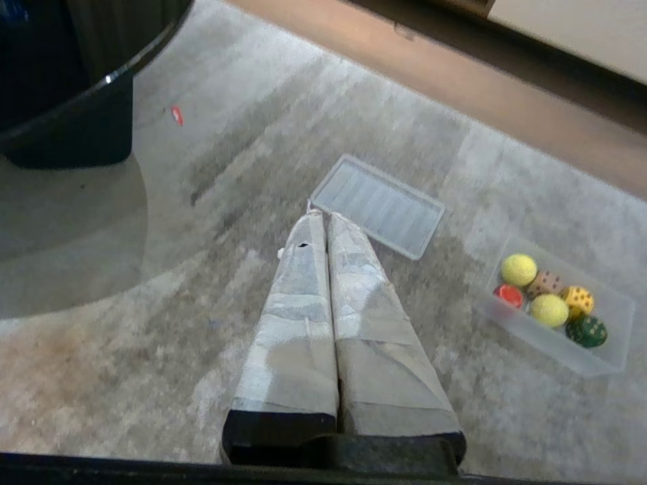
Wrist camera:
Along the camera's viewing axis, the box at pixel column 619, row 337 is 88 centimeters out.
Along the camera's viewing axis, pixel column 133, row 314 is 74 centimeters out.
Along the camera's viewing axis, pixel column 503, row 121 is 131 centimeters out.
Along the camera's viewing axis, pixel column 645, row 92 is 149 centimeters out.
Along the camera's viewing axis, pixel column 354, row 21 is 148 centimeters out.
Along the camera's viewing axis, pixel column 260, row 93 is 116 centimeters out.
